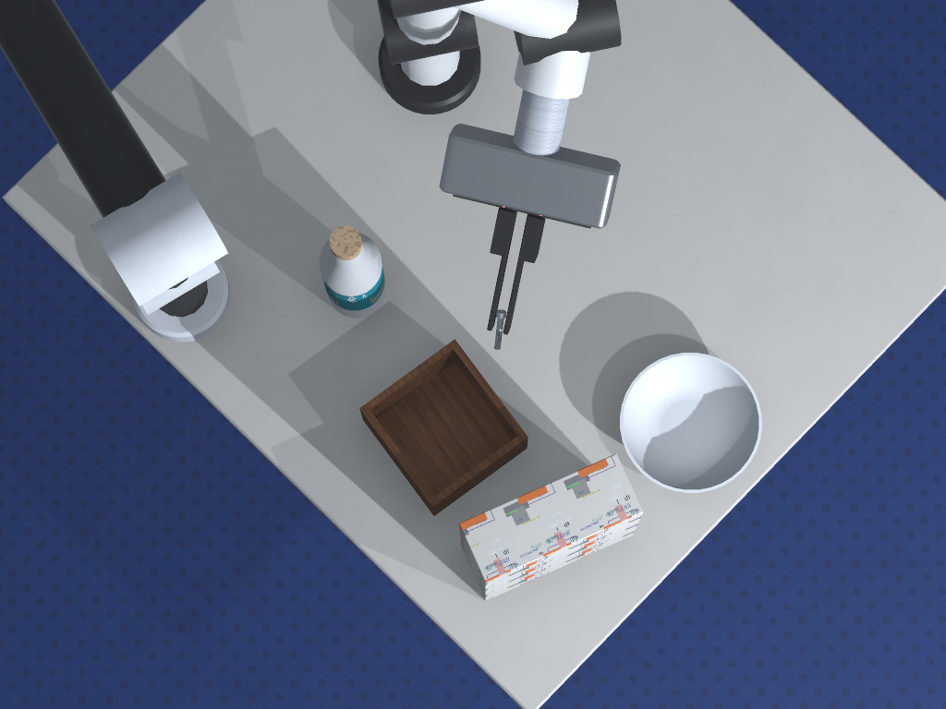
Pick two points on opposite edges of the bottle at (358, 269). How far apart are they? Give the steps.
True span ~ 5.8 cm
Edge pixels: (323, 278), (382, 264)
Span in the image = sqrt((382 - 323)**2 + (278 - 264)**2) = 61 px
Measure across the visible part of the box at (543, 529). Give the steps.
True span ~ 16.7 cm
Edge pixels: (469, 563), (633, 490)
Span in the image = sqrt((633 - 469)**2 + (563 - 490)**2) = 180 px
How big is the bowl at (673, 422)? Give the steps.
True span ~ 14.1 cm
Edge pixels: (620, 422), (761, 422)
Span in the image = 761 - 620 = 141 px
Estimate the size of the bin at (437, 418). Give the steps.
True span ~ 12.7 cm
Edge pixels: (406, 375), (482, 479)
Span in the image = sqrt((482 - 406)**2 + (479 - 375)**2) = 129 px
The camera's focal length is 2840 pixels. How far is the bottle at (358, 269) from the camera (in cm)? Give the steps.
Depth = focal length * true span / span in the image = 2840 * 5.8 / 61 = 270.0 cm
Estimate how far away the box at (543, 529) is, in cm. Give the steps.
Depth = focal length * true span / span in the image = 2840 * 16.7 / 180 = 263.5 cm
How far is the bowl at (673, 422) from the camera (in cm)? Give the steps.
Depth = focal length * true span / span in the image = 2840 * 14.1 / 141 = 284.0 cm
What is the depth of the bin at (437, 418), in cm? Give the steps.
Depth = focal length * true span / span in the image = 2840 * 12.7 / 129 = 279.6 cm
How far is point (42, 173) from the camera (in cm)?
291.0
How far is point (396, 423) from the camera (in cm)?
286.0
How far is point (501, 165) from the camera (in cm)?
253.1
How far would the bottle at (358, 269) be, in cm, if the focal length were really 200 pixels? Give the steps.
Depth = focal length * true span / span in the image = 200 * 5.8 / 61 = 19.0 cm
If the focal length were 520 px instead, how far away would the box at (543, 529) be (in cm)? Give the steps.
Depth = focal length * true span / span in the image = 520 * 16.7 / 180 = 48.2 cm
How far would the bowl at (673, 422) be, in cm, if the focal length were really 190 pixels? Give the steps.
Depth = focal length * true span / span in the image = 190 * 14.1 / 141 = 19.0 cm
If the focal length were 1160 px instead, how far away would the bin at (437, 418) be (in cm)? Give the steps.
Depth = focal length * true span / span in the image = 1160 * 12.7 / 129 = 114.2 cm
